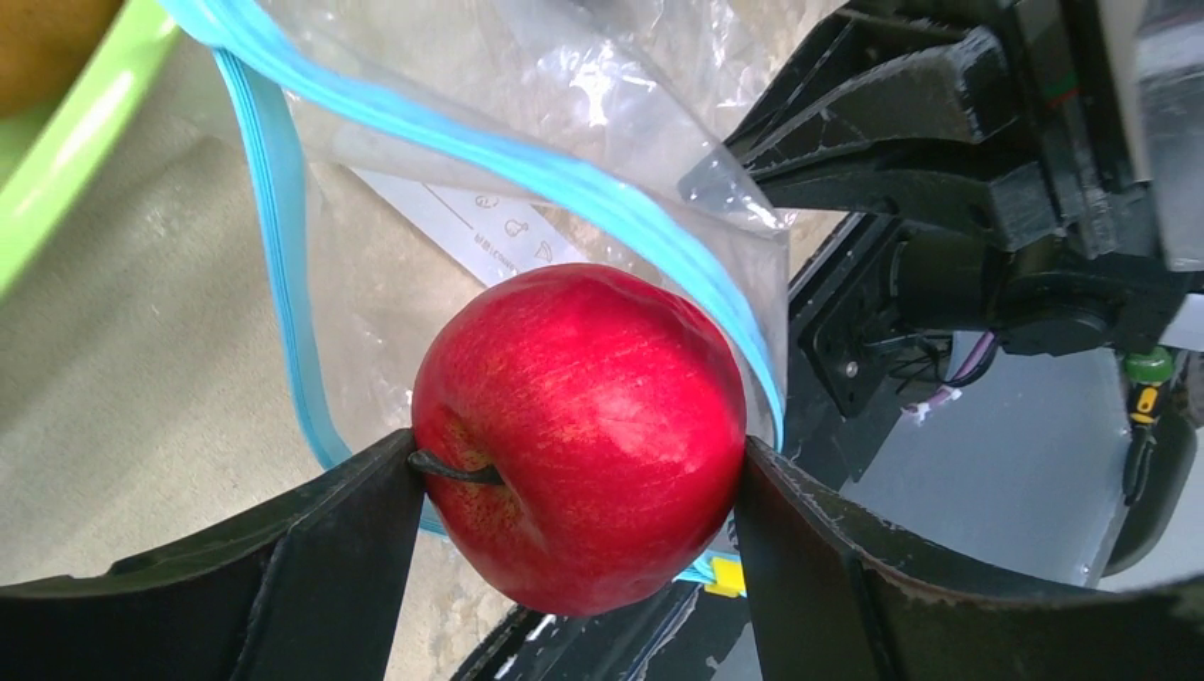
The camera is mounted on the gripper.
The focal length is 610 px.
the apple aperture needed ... 7.0 cm
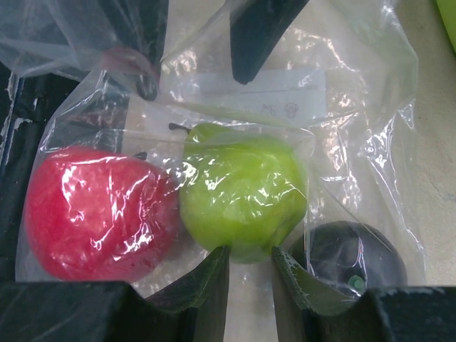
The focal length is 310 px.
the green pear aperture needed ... 6.4 cm
